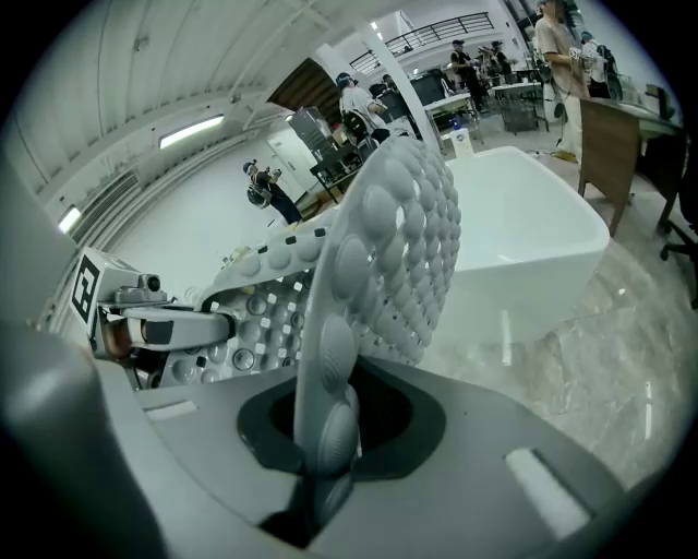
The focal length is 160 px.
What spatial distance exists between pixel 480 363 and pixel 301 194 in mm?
5440

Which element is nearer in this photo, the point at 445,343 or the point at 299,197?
the point at 445,343

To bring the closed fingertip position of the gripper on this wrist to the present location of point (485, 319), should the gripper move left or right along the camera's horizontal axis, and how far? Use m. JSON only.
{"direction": "right", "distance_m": 0.554}

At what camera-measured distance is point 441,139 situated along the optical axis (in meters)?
1.991

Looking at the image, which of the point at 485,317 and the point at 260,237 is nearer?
the point at 485,317

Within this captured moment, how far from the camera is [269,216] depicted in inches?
146.92

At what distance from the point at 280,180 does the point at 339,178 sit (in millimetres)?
2109

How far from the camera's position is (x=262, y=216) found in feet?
11.699

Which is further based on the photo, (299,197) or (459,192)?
(299,197)

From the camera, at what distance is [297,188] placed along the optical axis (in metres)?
4.597

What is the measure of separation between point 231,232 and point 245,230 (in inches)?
12.80

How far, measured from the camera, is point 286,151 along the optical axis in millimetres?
4273

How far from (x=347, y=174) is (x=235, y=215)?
2499 mm

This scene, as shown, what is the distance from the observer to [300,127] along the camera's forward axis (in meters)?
2.648

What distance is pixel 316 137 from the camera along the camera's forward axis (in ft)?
8.970

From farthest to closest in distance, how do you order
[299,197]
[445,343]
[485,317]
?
[299,197] → [445,343] → [485,317]

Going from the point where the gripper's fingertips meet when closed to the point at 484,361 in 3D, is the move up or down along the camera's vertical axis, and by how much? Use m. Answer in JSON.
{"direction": "down", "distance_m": 0.331}

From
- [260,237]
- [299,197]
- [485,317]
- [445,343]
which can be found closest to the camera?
[485,317]

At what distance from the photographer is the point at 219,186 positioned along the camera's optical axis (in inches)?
107.99

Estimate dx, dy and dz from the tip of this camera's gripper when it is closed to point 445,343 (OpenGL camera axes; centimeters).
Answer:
(49.1, -28.2, -61.0)

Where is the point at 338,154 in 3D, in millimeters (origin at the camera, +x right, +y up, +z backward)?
(-156, 2114, -2511)

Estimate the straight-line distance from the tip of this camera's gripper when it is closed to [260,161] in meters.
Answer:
5.163

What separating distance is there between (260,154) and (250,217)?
6.450 feet

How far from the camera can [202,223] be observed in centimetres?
247.3

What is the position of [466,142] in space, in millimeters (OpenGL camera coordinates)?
(557, 626, -550)

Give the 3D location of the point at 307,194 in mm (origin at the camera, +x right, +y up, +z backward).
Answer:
(-1285, 2558, -4863)

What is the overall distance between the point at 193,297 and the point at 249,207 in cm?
227.1
